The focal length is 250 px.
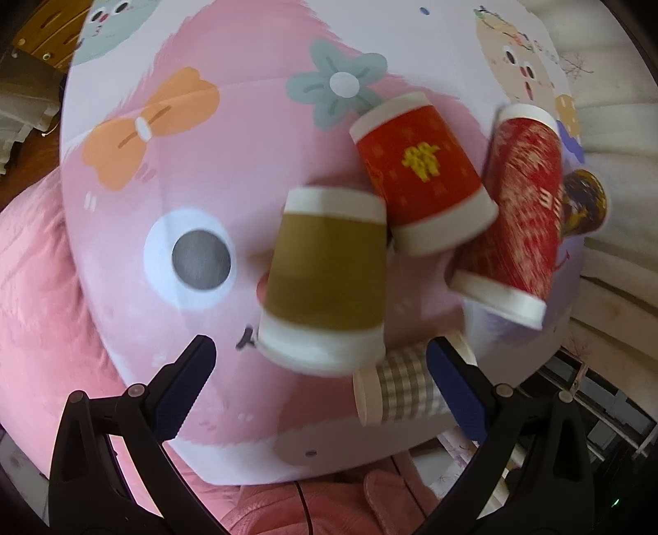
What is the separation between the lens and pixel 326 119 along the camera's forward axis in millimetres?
157

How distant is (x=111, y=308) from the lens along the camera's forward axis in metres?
0.163

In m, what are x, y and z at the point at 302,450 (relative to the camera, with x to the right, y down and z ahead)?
(-0.023, 0.223, 0.236)

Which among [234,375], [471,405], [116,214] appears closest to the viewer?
[471,405]

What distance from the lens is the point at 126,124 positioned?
5.08 inches

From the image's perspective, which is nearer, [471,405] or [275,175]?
[471,405]

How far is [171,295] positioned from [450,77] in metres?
0.297

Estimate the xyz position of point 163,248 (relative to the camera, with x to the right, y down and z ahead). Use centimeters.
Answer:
(-11.9, -1.0, 16.2)

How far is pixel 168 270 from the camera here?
0.167m

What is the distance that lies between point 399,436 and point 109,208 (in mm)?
394

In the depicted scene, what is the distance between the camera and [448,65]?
0.153 metres

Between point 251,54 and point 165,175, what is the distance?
0.109 metres

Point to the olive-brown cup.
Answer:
[325, 276]

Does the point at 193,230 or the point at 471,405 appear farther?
the point at 193,230

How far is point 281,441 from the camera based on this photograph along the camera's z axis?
0.227 metres

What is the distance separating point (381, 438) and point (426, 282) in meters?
0.208

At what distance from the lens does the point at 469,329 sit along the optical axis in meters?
0.221

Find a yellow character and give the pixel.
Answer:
(423, 168)

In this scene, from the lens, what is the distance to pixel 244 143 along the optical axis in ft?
0.506
